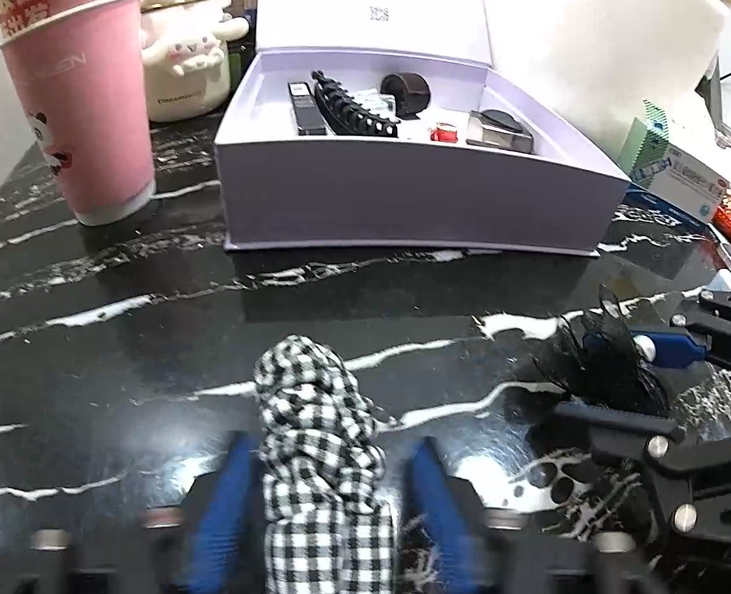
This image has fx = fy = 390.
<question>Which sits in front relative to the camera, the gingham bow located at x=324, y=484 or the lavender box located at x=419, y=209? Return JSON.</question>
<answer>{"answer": "gingham bow"}</answer>
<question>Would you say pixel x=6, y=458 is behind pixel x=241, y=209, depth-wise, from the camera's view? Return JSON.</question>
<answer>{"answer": false}</answer>
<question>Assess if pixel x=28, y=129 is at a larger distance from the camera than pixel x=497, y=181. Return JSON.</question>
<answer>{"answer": true}</answer>
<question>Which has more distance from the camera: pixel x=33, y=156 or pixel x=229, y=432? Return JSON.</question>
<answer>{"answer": "pixel x=33, y=156"}</answer>
